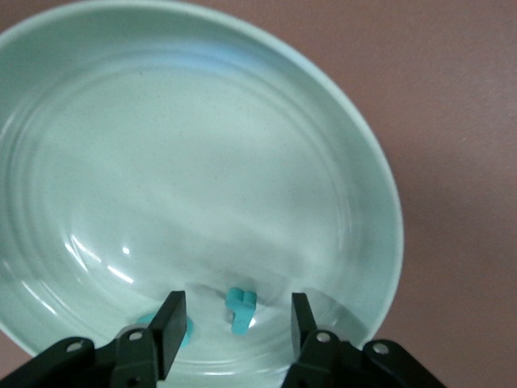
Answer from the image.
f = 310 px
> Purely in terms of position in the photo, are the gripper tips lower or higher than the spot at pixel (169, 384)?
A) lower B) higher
B
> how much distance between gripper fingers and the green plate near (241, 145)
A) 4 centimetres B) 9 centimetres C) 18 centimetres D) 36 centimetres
B
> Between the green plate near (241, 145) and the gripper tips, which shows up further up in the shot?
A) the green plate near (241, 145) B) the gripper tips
A
